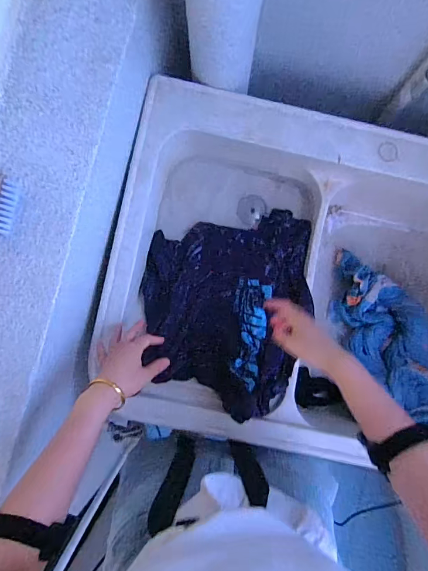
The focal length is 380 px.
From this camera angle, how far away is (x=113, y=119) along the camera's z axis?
57.7 centimetres

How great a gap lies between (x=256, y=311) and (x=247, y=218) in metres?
0.196

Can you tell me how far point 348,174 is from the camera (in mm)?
744

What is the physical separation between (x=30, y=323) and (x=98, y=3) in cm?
45.4

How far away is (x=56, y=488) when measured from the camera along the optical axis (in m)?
0.421

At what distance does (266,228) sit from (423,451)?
1.599ft

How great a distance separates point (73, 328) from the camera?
618mm

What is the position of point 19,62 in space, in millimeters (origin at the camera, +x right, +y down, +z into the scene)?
(-264, -302, 551)

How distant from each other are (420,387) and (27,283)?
0.740m

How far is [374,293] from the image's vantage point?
807mm

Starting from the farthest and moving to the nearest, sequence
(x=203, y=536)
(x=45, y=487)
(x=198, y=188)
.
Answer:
(x=198, y=188)
(x=45, y=487)
(x=203, y=536)

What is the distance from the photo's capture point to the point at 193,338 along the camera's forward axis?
0.706m

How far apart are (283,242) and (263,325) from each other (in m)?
0.175

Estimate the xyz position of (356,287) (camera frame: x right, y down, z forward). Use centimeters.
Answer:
(30.5, 0.7, 78.7)

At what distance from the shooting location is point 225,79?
2.217ft

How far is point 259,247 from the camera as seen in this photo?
754mm

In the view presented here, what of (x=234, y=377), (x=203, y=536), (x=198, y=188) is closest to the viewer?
(x=203, y=536)

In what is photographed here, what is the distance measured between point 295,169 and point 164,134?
10.42 inches

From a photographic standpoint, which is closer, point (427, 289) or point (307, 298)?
point (307, 298)

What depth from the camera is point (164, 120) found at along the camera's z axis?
27.26 inches

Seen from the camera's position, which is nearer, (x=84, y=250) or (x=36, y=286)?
(x=36, y=286)

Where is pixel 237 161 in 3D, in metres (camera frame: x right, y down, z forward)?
(0.051, -0.255, 0.801)

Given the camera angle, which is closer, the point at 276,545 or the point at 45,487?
the point at 276,545
